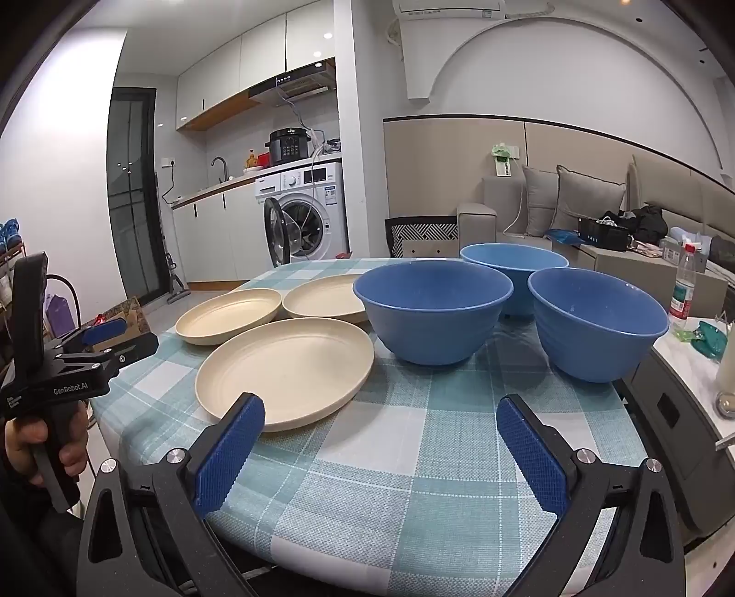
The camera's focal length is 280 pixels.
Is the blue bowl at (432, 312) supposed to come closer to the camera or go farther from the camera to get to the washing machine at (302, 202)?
Farther
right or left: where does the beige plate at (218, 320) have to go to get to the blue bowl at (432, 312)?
Right
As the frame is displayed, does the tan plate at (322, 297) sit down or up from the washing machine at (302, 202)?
Down
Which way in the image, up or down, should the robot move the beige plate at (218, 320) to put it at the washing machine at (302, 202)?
Up
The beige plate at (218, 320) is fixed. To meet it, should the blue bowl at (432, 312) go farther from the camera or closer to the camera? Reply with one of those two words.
Farther
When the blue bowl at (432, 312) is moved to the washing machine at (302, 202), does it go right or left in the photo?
Left
